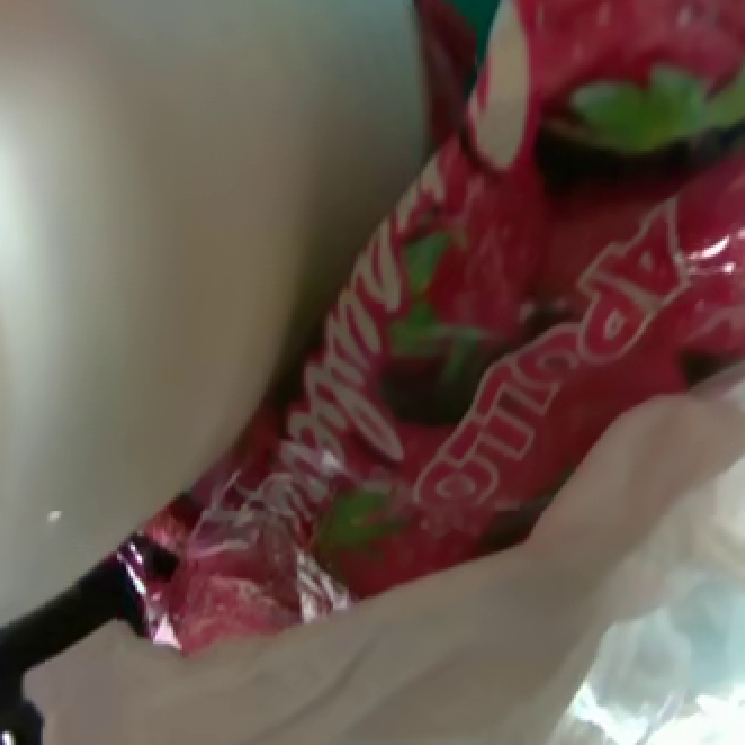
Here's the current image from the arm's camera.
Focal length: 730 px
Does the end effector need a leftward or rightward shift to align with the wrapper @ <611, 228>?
right

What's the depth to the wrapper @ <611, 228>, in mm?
74 millimeters

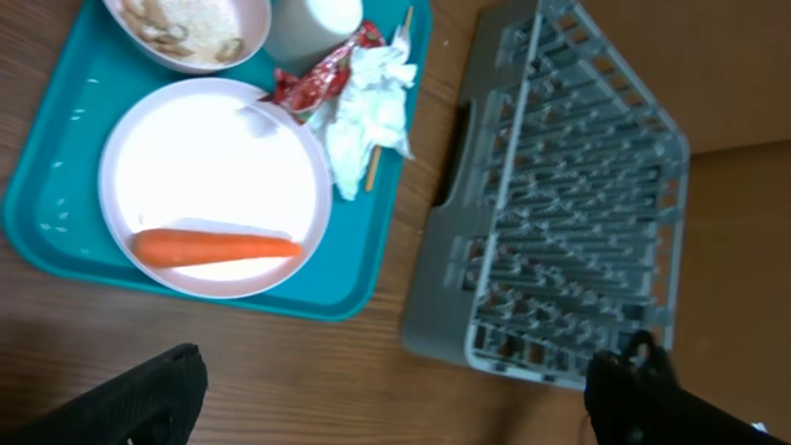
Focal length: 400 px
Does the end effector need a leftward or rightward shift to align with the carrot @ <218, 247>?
left

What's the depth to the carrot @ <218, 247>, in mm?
323 millimeters

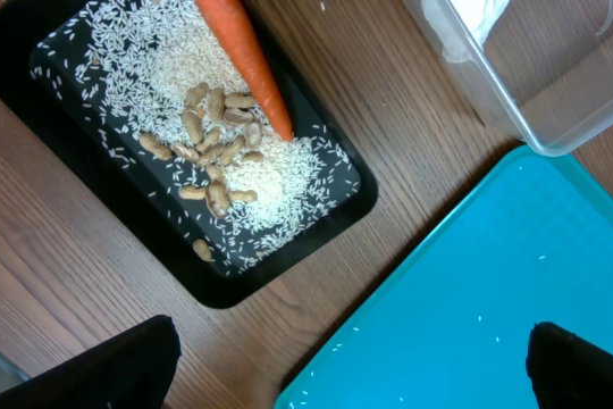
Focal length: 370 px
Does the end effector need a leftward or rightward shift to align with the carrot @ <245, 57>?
left

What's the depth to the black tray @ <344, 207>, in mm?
347 millimeters

